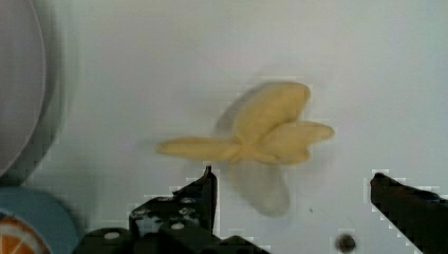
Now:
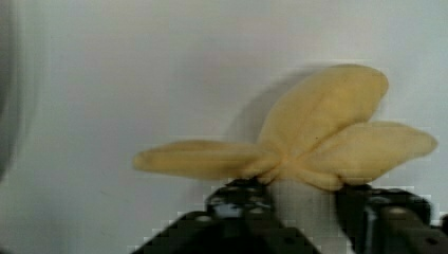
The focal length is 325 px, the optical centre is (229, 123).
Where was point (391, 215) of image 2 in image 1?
on the gripper
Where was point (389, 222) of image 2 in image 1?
on the gripper
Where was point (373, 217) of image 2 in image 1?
on the gripper
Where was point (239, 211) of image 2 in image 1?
on the gripper
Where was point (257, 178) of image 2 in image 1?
on the gripper
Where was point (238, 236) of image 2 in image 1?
on the gripper
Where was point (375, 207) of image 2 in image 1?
on the gripper
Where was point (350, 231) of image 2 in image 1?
on the gripper
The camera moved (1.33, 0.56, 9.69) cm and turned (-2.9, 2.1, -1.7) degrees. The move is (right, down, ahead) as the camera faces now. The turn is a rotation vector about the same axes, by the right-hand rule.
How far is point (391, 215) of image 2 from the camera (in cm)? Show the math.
Same point in image 1: it moves with the camera, so can't triangulate
Depth ≈ 11.2 cm
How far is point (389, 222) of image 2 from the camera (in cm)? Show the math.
Same point in image 1: it moves with the camera, so can't triangulate
Depth ≈ 10.9 cm
